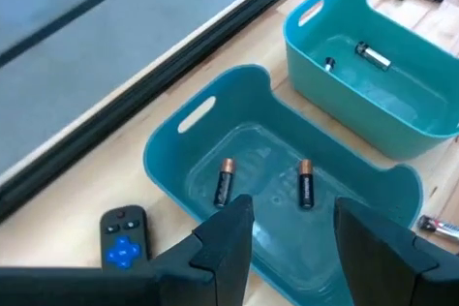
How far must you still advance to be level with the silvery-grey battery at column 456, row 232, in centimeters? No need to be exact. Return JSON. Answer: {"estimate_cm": 16}
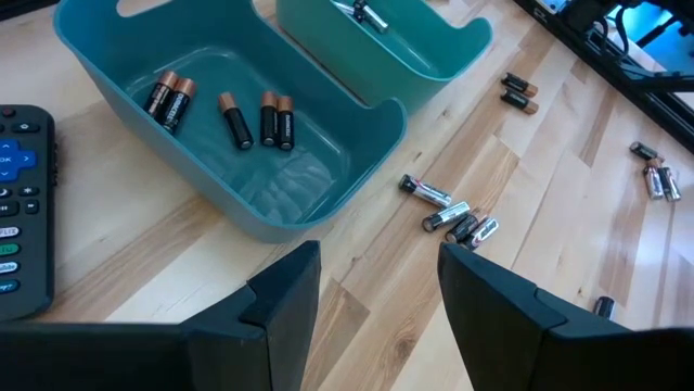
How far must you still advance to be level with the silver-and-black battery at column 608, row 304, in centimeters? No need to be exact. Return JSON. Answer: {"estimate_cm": 19}
